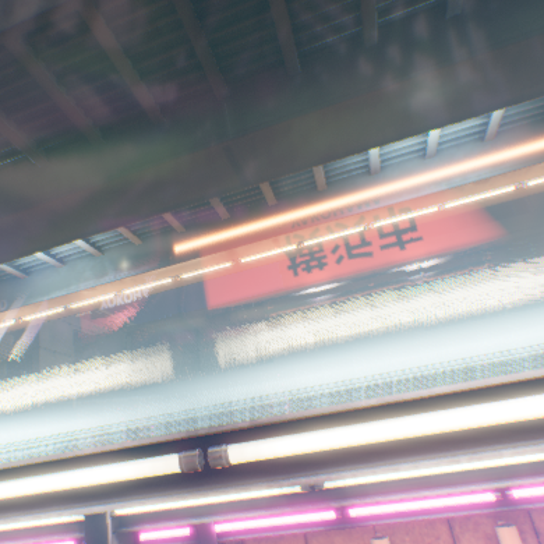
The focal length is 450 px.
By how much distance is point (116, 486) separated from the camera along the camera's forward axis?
2248 millimetres

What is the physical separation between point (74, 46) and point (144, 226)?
7621 mm

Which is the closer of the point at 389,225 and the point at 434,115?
the point at 434,115

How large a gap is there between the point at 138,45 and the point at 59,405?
33.2 m

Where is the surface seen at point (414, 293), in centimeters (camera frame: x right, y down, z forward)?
(898, 142, 2990)

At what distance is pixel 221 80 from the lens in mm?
10451

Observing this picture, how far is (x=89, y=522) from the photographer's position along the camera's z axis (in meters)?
4.64

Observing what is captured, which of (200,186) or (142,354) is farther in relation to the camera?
(142,354)

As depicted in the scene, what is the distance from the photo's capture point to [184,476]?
2.19m

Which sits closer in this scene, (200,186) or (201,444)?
(201,444)

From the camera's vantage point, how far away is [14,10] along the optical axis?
8530 millimetres

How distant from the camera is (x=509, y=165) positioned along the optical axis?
14.6m

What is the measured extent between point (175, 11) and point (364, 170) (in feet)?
27.5

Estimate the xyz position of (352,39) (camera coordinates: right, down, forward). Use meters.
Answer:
(1.77, -5.33, 10.66)

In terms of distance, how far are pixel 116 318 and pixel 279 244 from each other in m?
36.7

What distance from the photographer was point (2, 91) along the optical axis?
9.78 meters

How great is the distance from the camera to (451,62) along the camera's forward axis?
990 centimetres

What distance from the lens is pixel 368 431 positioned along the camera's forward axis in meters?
1.83

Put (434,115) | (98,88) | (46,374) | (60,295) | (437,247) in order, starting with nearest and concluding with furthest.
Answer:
(98,88) → (434,115) → (60,295) → (437,247) → (46,374)

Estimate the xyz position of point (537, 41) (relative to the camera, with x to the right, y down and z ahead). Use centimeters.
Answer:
(527, -465, 978)

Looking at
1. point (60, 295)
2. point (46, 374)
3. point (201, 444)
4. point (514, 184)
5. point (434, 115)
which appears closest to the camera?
point (201, 444)

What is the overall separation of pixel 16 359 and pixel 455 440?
39946mm

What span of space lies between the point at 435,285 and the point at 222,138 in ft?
74.6
